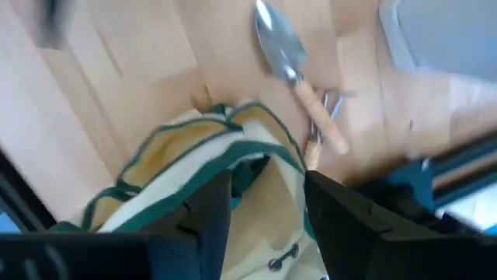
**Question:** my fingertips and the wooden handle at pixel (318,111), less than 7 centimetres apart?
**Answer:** nope

